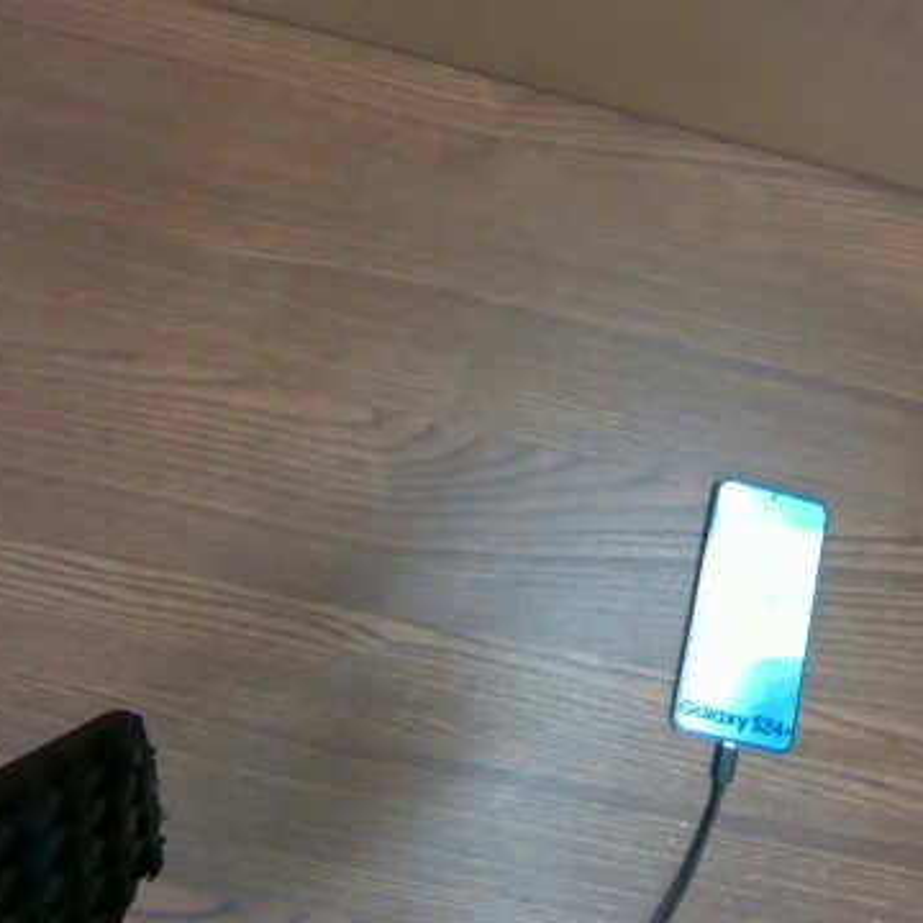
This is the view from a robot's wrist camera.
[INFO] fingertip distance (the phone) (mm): 435
